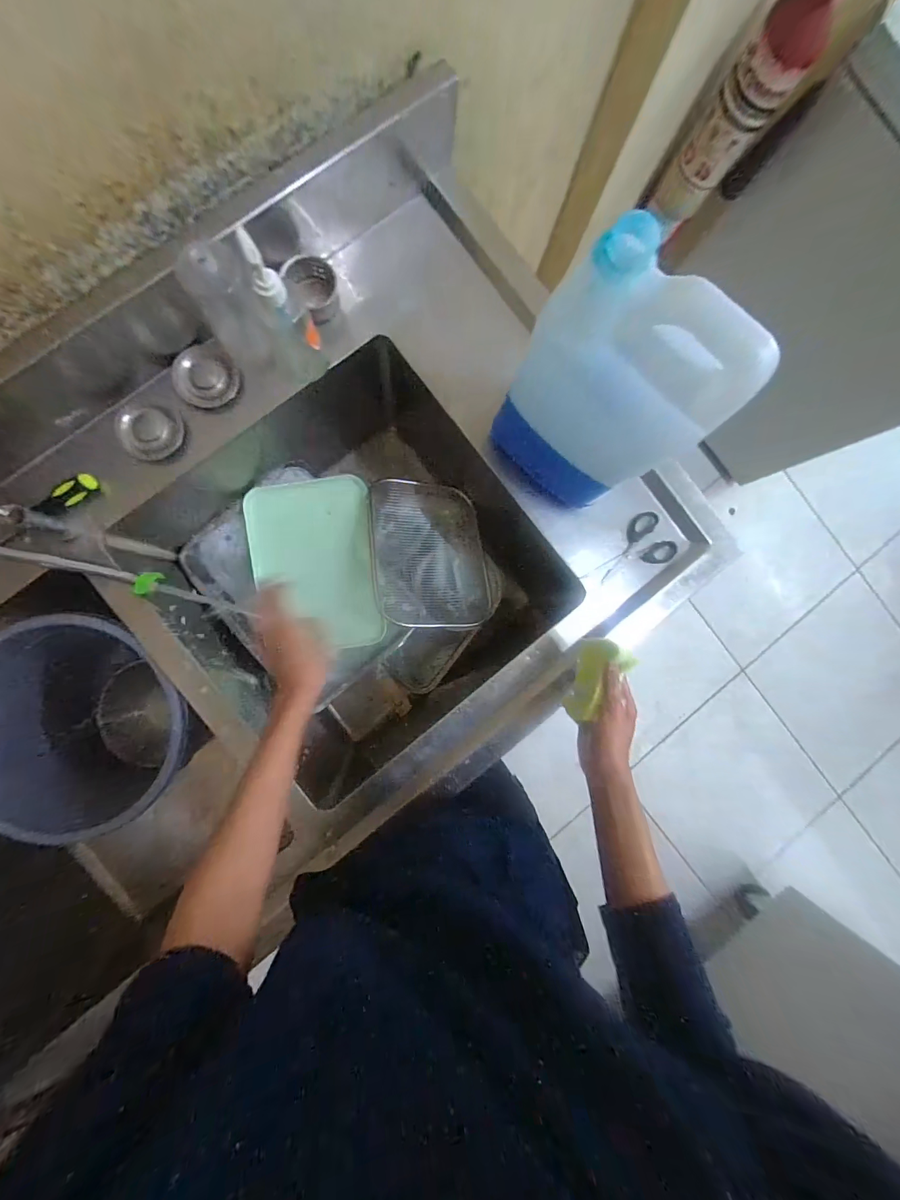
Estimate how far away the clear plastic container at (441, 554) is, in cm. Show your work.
Edges: (433, 484), (433, 629)
Actual size: about 27.1 cm
Size in pixels = 629 - 484 = 145 px
Focal length: about 410 px
Depth = focal length * actual size / size in pixels = 410 * 27.1 / 145 = 76.6 cm
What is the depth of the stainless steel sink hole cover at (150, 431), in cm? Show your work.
Edges: (115, 434), (186, 434)
Actual size: about 9.8 cm
Size in pixels = 186 - 115 = 71 px
Depth = focal length * actual size / size in pixels = 410 * 9.8 / 71 = 56.6 cm
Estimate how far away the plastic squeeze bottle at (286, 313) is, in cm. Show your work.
Edges: (241, 226), (313, 380)
Actual size: about 20.5 cm
Size in pixels = sqrt((313 - 241)^2 + (380 - 226)^2) = 170 px
Depth = focal length * actual size / size in pixels = 410 * 20.5 / 170 = 49.4 cm
